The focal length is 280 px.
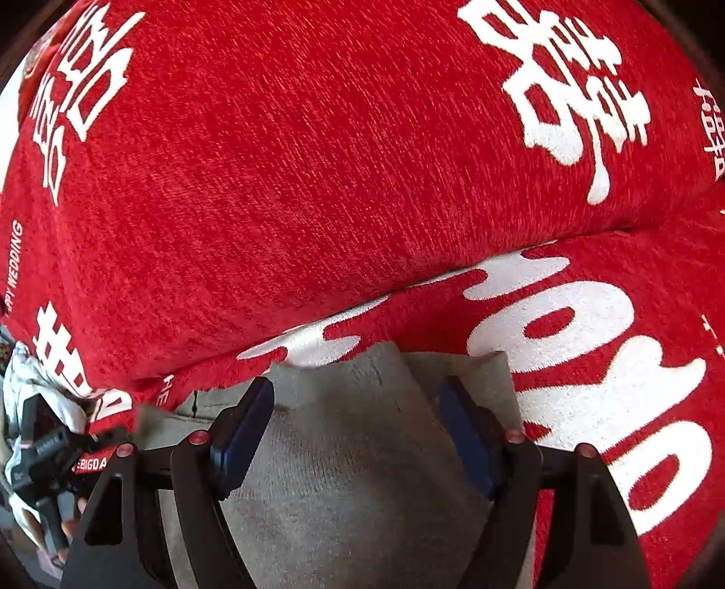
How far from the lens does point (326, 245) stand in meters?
0.171

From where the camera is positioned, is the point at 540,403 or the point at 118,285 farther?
the point at 118,285

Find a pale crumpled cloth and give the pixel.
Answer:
(27, 376)

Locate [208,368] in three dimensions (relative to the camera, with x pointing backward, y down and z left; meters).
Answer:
(-0.303, 0.072, 0.180)

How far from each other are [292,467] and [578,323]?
0.696ft

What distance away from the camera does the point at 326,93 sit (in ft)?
0.391

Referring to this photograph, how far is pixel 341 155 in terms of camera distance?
13.7cm

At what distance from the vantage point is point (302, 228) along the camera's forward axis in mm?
163

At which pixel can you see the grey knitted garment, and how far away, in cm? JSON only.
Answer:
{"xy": [354, 475], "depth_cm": 13.1}

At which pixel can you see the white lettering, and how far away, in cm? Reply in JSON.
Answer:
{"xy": [575, 344], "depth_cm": 14.1}

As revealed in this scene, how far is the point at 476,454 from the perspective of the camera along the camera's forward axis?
0.073 meters

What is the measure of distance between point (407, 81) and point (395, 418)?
0.620 ft

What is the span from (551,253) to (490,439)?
205 mm

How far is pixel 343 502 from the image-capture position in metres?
0.121

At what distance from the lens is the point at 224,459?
0.067 m

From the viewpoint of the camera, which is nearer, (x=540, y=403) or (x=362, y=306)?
(x=540, y=403)

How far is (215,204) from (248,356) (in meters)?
0.177

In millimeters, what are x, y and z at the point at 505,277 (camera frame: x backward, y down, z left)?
(-209, -27, -125)

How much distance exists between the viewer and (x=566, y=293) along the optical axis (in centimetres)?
16.8

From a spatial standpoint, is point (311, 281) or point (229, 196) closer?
point (229, 196)
